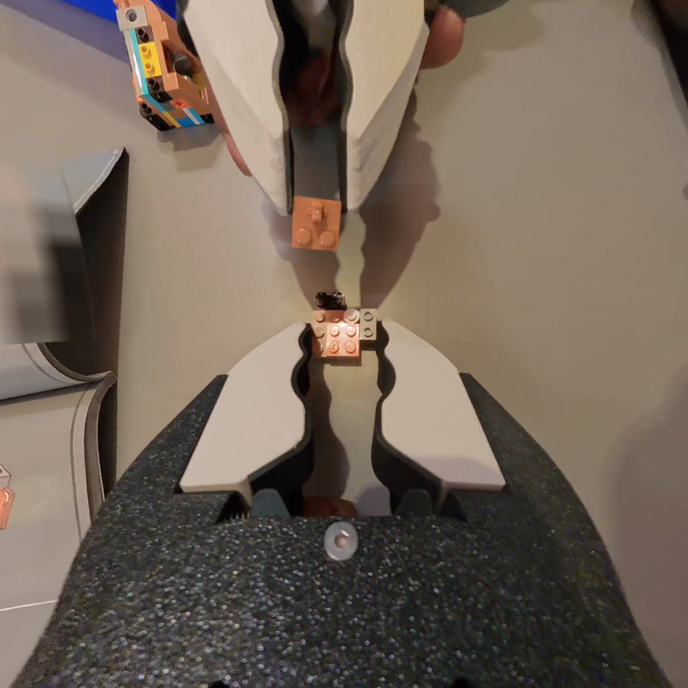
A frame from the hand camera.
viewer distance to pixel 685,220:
6.0 in
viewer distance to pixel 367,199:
6.7 in
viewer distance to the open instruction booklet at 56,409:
5.4 in
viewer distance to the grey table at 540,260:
6.0 in
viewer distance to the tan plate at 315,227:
3.9 in
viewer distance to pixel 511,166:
6.6 in
